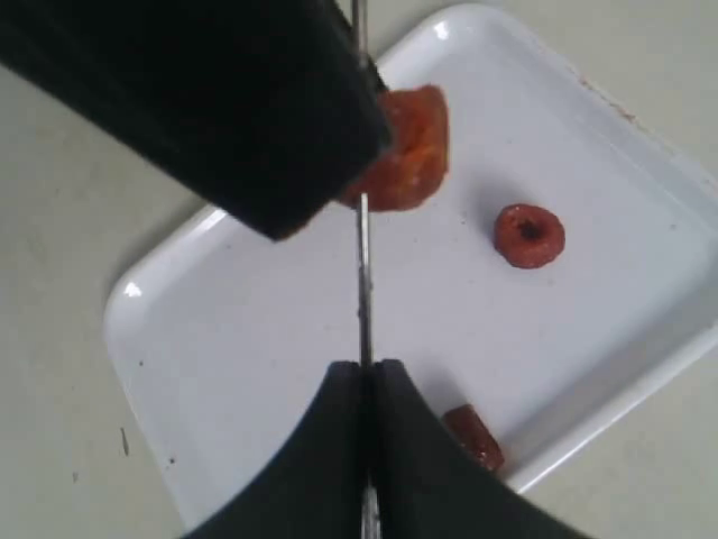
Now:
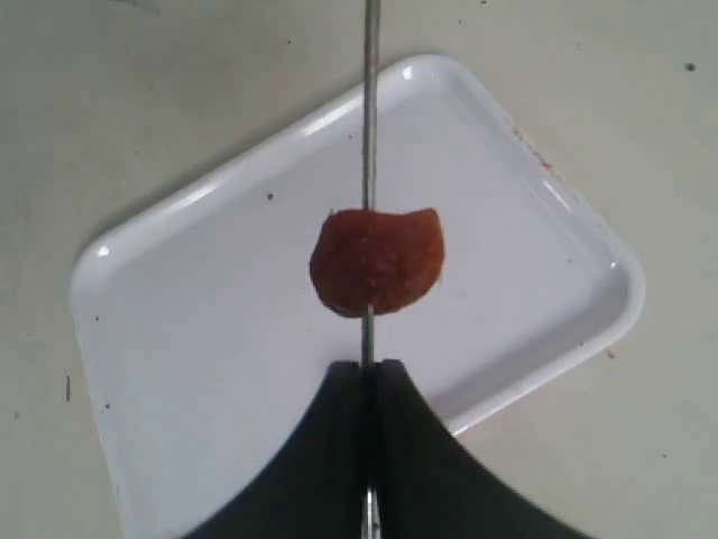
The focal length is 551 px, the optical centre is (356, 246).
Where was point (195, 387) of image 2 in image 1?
[263, 427]
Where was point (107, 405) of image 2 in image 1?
[171, 460]
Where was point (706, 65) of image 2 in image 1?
out of view
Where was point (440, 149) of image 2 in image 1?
[493, 115]
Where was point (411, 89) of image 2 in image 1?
[449, 47]
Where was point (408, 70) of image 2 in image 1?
[442, 25]
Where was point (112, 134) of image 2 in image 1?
[117, 151]
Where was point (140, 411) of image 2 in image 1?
[208, 460]
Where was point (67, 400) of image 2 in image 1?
[126, 455]
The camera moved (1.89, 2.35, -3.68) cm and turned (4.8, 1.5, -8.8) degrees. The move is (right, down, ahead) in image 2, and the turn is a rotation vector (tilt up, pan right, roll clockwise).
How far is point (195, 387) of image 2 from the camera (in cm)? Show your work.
Match in image 1: (263, 427)
Lens distortion: small
Without the rotation = (263, 427) rotated by (-4.8, -1.5, 8.8) degrees = (214, 462)
Parallax in y = 462 - 387 = 75 px
Pixels from centre = 462 - 246 = 216 px
Depth = (focal length · move down - pixels from centre · move ahead) / parallax = (551 · 2.35 - 216 · (-3.68)) / 75 = (1294.85 - (-794.88)) / 75 = 2089.73 / 75 = 27.9 cm
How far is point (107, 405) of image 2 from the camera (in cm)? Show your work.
Match in image 1: (171, 460)
Lens distortion: small
Without the rotation = (171, 460) rotated by (-4.8, -1.5, 8.8) degrees = (112, 483)
Parallax in y = 483 - 405 = 78 px
Pixels from centre = 483 - 246 = 237 px
Depth = (focal length · move down - pixels from centre · move ahead) / parallax = (551 · 2.35 - 237 · (-3.68)) / 78 = (1294.85 - (-872.16)) / 78 = 2167.01 / 78 = 27.8 cm
